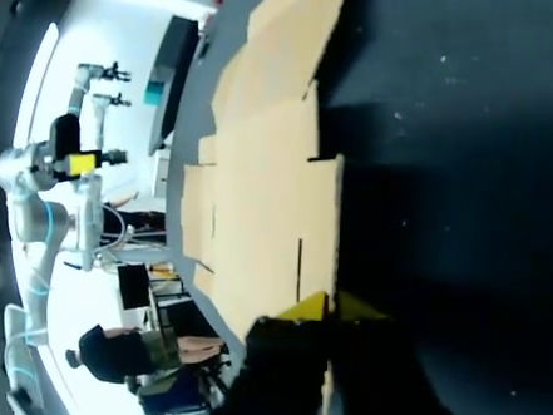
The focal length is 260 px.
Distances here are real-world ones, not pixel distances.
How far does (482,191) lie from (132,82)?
135.34 inches

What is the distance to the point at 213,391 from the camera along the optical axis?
2633 mm

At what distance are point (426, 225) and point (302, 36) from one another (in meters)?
0.174

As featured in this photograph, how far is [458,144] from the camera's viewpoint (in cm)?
8.9

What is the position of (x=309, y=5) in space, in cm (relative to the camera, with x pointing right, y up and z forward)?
(1.9, 17.5, 17.9)

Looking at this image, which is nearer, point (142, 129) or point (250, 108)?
point (250, 108)

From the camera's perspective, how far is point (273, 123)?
0.204 m

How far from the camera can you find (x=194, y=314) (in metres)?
2.501

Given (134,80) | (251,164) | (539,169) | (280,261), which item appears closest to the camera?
(539,169)

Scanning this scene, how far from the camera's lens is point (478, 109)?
0.262 feet

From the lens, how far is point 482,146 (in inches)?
3.14

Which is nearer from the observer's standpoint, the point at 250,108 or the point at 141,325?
the point at 250,108

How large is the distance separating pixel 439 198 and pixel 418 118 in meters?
0.041

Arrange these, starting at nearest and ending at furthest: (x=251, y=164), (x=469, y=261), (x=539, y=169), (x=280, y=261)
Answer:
1. (x=539, y=169)
2. (x=469, y=261)
3. (x=280, y=261)
4. (x=251, y=164)

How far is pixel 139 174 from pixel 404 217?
3.188 metres

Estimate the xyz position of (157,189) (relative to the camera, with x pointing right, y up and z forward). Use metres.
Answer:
(-1.297, 0.168, 2.630)

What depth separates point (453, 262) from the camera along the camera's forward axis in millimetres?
90

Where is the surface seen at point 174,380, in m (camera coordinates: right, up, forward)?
(-1.106, -1.711, 2.082)

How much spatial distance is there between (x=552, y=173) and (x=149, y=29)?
3.728 metres

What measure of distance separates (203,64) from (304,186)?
0.532 meters

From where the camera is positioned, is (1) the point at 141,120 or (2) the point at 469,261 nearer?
(2) the point at 469,261

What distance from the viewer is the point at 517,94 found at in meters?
0.064

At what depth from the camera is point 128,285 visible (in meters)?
1.745
